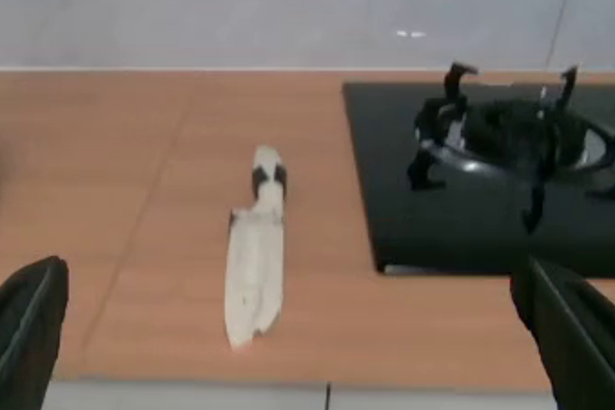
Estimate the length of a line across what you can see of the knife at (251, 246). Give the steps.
Physical size ≈ 3.9 cm
Edges: (226, 246), (283, 248)
Size in the image = √((283 - 226)² + (248 - 246)²) = 57 px
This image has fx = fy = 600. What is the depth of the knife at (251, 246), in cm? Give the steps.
Distance = focal length · physical size / size in the image = 600 · 3.9 / 57 = 41.1 cm
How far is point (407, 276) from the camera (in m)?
0.40
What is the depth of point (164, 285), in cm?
39.7
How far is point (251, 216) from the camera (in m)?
0.44
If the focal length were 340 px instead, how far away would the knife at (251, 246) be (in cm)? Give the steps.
Distance = focal length · physical size / size in the image = 340 · 3.9 / 57 = 23.3 cm
